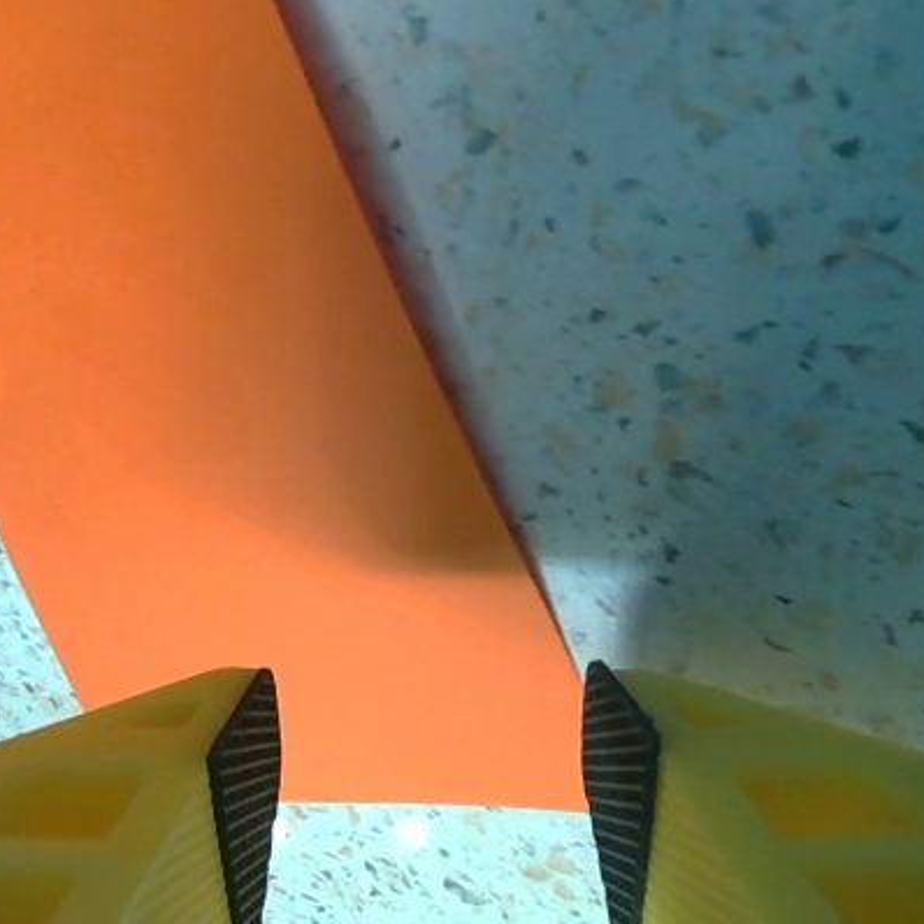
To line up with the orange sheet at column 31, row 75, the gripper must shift left.
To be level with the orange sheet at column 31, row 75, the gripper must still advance 4.8 cm.
